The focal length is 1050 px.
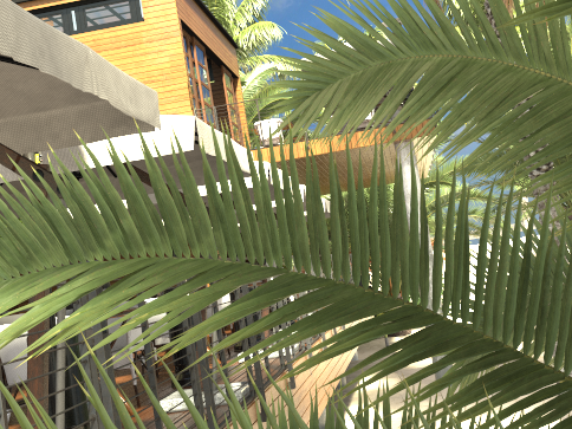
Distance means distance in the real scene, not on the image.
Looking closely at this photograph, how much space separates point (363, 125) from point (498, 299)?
2071 cm

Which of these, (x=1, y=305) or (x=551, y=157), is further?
(x=551, y=157)

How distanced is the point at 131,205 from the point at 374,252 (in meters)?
0.49

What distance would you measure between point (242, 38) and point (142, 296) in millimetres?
42870

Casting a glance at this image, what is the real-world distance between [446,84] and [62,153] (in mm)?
4306

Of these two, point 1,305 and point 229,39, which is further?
point 229,39

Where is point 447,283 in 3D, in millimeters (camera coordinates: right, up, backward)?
(270, -114, -1767)

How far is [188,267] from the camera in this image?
1.84 meters

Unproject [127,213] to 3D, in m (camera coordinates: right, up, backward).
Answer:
(-0.30, 0.00, -1.97)

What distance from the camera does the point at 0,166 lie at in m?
6.60

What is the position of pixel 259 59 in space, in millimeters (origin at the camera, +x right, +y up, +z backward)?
(-1187, 6905, -46380)

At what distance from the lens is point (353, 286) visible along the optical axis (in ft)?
5.86

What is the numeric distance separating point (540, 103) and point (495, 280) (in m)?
0.77

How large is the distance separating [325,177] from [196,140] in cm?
1776

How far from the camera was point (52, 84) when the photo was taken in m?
5.27

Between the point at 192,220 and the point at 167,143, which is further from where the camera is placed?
the point at 167,143

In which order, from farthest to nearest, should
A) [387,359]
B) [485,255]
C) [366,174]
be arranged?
[366,174] > [485,255] > [387,359]

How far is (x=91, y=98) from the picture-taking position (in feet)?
17.9

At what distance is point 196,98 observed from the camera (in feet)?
72.3

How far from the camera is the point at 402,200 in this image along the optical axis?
1.87 metres

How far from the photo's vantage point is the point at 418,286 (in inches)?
69.3

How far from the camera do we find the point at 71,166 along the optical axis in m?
6.55

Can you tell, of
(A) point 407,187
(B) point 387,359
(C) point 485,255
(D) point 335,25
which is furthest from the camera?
(A) point 407,187
